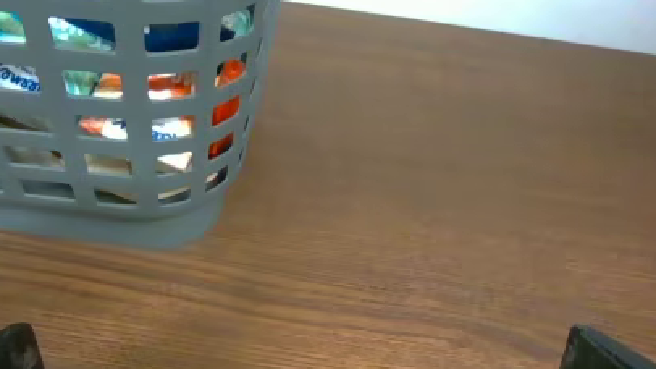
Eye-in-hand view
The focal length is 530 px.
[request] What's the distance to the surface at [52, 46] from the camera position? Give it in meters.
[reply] It's roughly 0.189 m from the lens.
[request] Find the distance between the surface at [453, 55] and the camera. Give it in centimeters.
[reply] Its depth is about 54.3 cm.
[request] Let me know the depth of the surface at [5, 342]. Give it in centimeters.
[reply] Approximately 8.3 cm.
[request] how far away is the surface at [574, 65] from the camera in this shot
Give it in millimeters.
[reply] That's 566 mm.
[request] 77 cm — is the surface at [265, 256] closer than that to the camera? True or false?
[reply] true
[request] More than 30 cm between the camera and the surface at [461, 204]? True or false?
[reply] true
